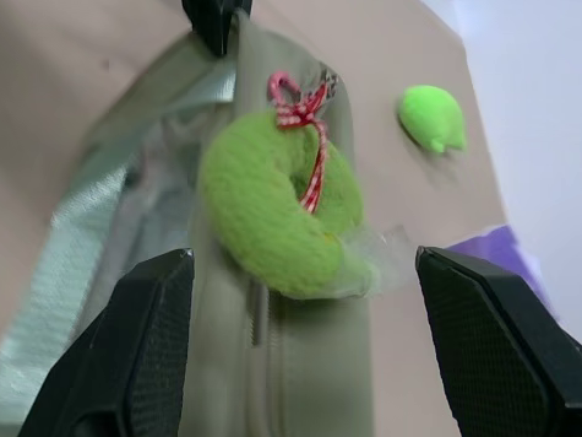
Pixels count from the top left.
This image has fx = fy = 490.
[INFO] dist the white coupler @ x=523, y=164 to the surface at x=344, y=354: no white coupler in this image
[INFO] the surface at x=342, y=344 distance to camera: 14.1 centimeters
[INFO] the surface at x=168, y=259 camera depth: 9.0 centimeters
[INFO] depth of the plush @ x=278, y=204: 13.0 centimeters
